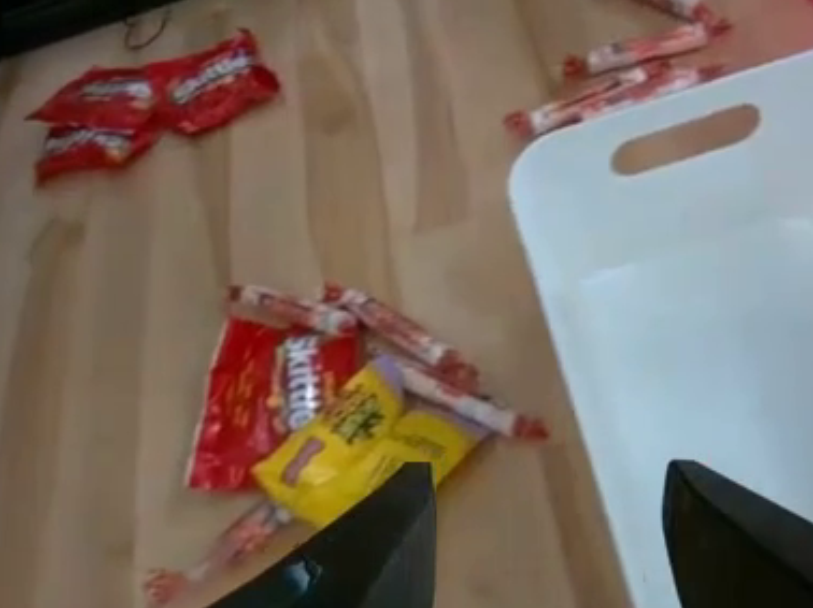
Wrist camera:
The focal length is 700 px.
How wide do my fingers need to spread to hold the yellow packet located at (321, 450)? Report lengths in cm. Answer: 2.3 cm
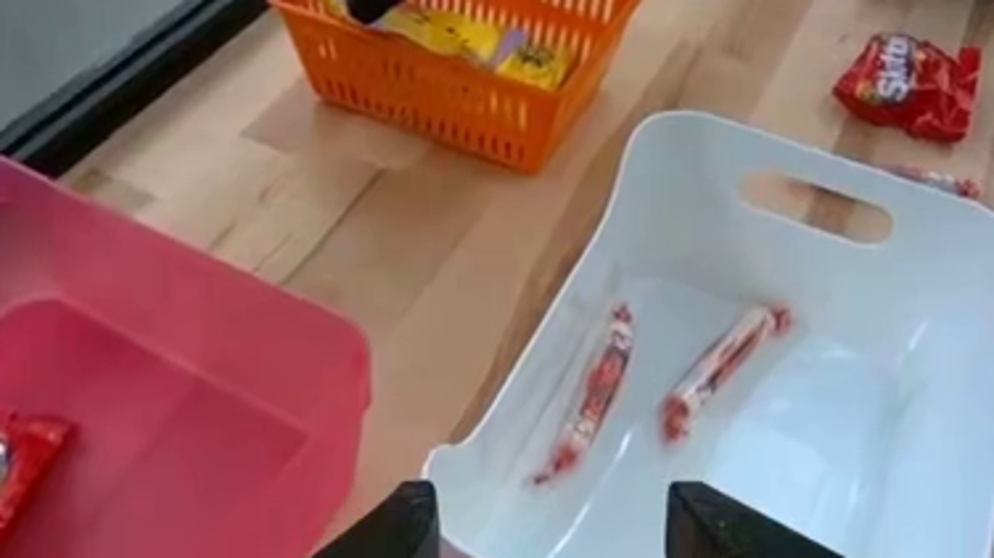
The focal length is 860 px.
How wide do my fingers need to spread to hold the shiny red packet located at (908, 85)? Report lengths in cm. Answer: 6.4 cm
